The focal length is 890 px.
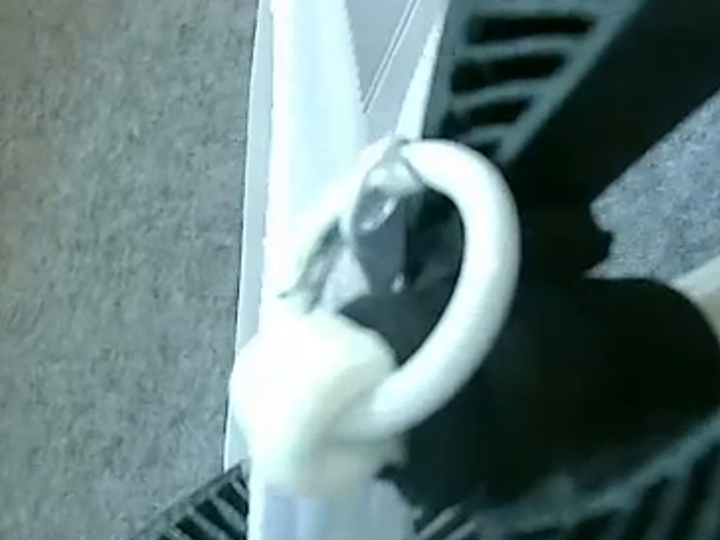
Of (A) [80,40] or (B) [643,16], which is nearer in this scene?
(B) [643,16]

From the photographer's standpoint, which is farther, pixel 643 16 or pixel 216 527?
pixel 216 527

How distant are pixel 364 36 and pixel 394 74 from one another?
2.5 cm

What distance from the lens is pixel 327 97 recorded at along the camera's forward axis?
9.8 centimetres

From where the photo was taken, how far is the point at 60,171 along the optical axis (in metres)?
0.425

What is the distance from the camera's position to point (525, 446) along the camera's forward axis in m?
0.095

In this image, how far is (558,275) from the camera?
0.100 meters

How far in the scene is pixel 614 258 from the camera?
25.7 centimetres

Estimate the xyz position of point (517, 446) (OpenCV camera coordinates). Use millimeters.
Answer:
(17, 19, 95)

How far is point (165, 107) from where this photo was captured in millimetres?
397

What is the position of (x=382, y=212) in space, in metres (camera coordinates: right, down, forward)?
(0.002, -0.006, 0.095)

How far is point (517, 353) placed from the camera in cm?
9.4

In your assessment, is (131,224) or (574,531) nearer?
(574,531)

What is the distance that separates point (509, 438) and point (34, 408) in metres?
0.324

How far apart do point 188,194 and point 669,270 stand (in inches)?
7.87

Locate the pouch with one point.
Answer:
[303, 72]

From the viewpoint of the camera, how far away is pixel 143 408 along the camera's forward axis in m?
0.340

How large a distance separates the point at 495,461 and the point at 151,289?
0.283m
